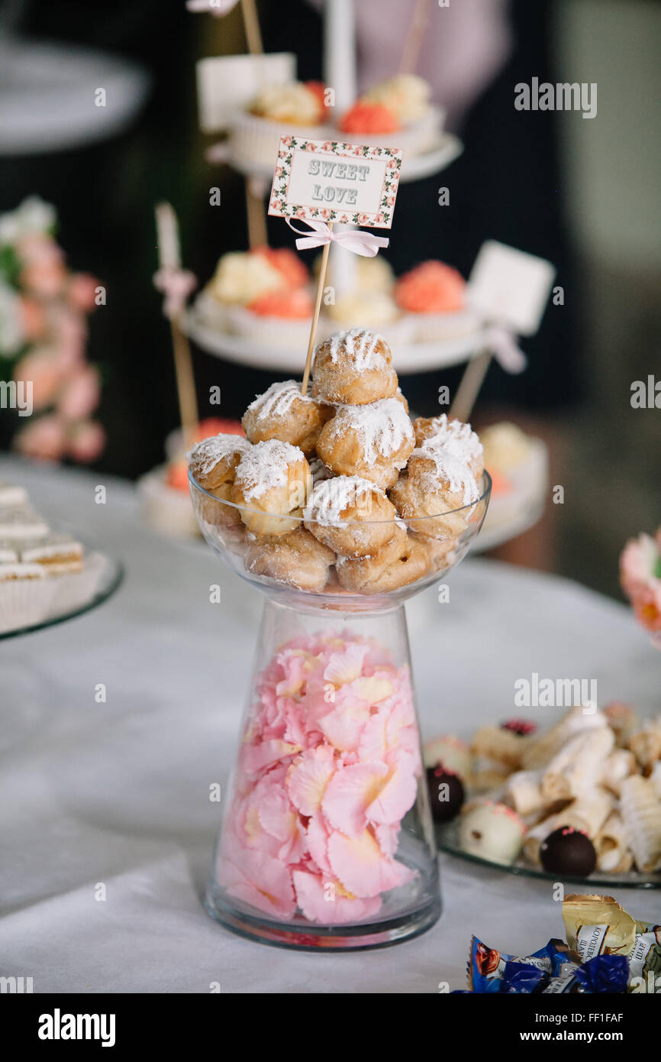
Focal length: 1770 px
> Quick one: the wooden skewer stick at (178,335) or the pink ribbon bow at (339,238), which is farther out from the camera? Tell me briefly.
The wooden skewer stick is farther.
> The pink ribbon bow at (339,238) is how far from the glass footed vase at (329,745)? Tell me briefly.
They're about 26.9cm apart.
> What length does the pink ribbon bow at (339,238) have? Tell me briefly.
About 5.1cm, I think.
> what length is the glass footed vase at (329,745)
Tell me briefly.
Best guess, 22.6cm.
